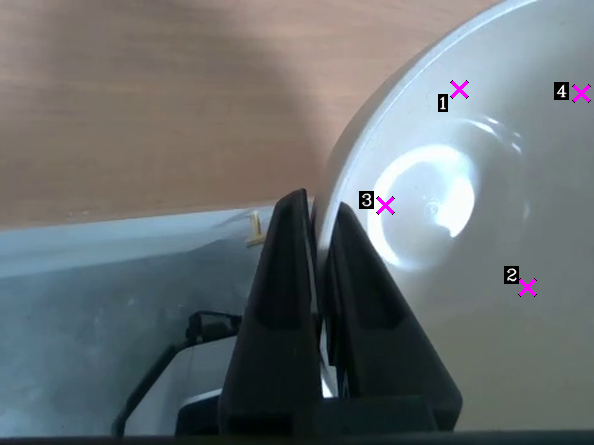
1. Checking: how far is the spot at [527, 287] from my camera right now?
About 17.8 cm
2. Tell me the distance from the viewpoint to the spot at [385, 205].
About 16.8 cm
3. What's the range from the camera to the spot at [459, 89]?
About 14.8 cm
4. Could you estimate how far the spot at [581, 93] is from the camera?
About 15.3 cm
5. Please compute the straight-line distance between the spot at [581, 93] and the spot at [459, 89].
About 4.7 cm
